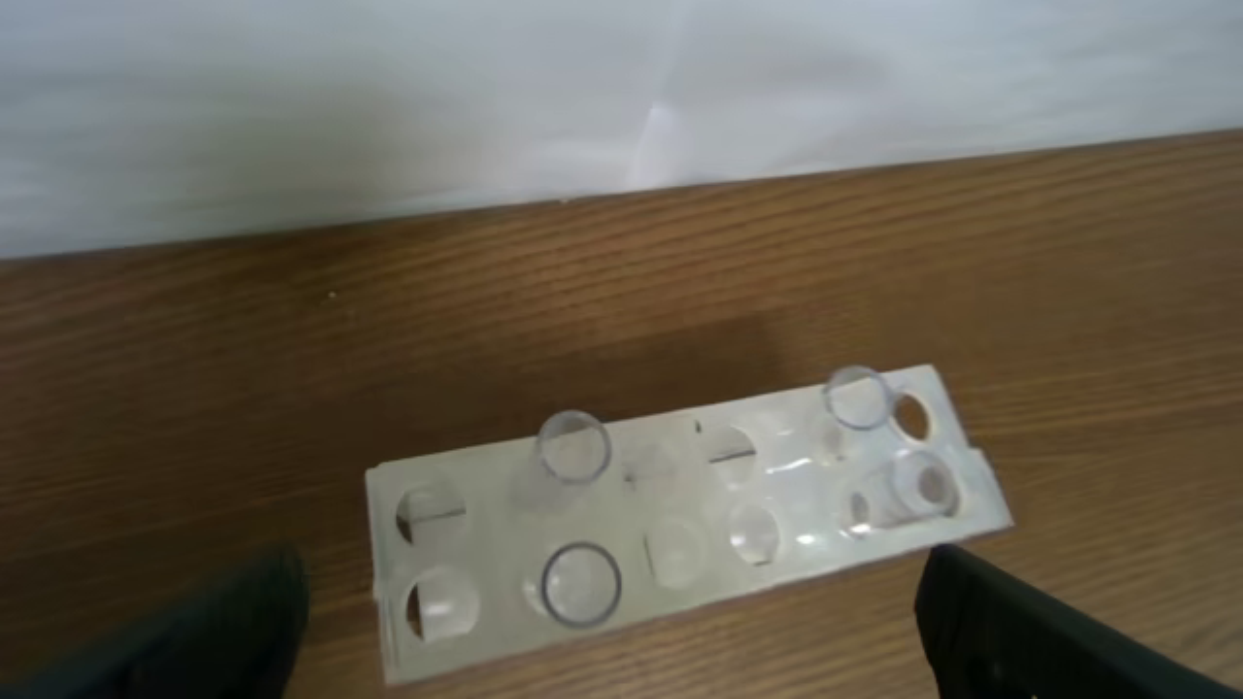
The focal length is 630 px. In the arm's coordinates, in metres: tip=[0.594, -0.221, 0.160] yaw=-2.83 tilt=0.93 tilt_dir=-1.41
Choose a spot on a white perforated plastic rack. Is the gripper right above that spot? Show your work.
White perforated plastic rack: at (564, 534)
Spot straight below the gripper: (566, 609)
Offset right in the picture ≈ -0.002 m
Offset up in the picture ≈ 0.019 m
Picture right, in the arm's axes = (cos(yaw), sin(yaw)) = (cos(-2.83), sin(-2.83)) = (-0.952, -0.307)
Picture up, in the arm's axes = (-sin(yaw), cos(yaw)) = (0.307, -0.952)
Move = offset right × picture right + offset up × picture up = -0.002 × (-0.952, -0.307) + 0.019 × (0.307, -0.952) = (0.008, -0.017) m
New position = tip + move = (0.594, -0.221) + (0.008, -0.017) = (0.602, -0.238) m
Distance to move = √(0.008² + (-0.017)²) = 0.019 m
Lined up (within 0.02 m)? 0.019 < 0.02, so yes
